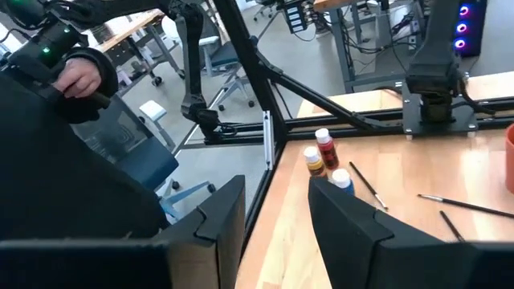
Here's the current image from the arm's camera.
Prompt: The orange cup located at (509, 136): left or right of the hand?
Response: Looks like right.

Prompt: After a 15 cm push forward along its pointing axis, is the end effector still shy of the orange cup located at (509, 136)? (yes/no)
Response: yes

